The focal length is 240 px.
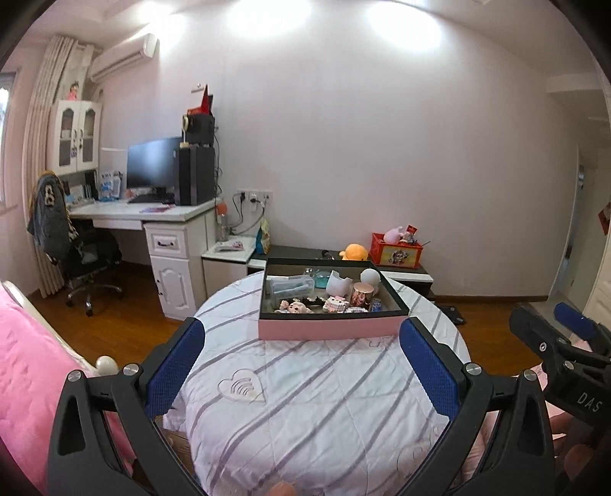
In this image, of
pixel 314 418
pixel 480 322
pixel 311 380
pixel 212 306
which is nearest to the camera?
pixel 314 418

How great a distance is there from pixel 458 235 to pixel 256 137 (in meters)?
1.722

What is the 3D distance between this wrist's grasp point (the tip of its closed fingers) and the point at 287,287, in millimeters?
346

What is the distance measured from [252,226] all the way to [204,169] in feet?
1.773

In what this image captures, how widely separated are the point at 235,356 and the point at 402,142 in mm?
1630

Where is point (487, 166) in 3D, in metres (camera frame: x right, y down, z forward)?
(1.528, -0.696, 1.371)

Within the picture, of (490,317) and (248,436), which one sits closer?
(248,436)

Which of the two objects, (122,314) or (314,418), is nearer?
(314,418)

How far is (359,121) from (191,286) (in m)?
1.506

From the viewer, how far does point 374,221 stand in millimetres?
1611

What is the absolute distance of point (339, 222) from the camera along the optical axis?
163.1 centimetres

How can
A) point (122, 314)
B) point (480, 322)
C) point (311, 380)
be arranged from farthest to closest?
point (480, 322) → point (122, 314) → point (311, 380)

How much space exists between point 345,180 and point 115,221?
1.559 metres

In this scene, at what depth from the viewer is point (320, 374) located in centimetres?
32.5

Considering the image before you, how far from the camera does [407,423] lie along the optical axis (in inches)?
9.05

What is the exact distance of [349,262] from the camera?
2.012 feet

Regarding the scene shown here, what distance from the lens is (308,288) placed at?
0.480m

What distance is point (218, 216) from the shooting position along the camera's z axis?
5.026 ft

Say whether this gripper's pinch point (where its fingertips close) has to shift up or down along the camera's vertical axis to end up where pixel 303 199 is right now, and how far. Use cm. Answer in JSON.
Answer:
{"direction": "up", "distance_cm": 39.0}

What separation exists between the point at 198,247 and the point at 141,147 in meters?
0.962

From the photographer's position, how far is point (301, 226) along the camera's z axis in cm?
165.9

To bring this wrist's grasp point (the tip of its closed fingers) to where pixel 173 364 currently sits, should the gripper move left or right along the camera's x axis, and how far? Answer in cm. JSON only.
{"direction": "left", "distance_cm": 4.9}

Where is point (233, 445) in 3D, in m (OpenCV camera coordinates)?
(-0.080, 0.234, 0.203)

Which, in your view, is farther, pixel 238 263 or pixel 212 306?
pixel 238 263

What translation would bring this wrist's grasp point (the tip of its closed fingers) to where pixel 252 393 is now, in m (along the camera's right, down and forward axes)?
(-0.066, 0.163, 0.148)

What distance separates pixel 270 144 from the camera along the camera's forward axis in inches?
58.09

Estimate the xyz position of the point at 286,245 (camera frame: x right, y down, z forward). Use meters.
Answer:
(-0.098, -0.040, 1.710)
